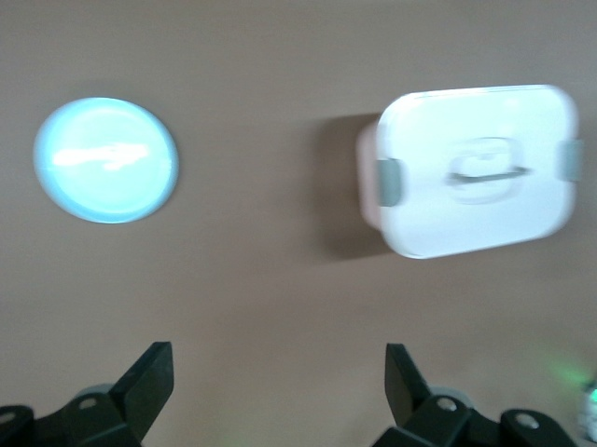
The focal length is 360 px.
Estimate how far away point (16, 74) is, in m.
0.510
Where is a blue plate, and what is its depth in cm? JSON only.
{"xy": [106, 158], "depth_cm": 54.6}
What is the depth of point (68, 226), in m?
0.554
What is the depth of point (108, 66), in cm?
53.4
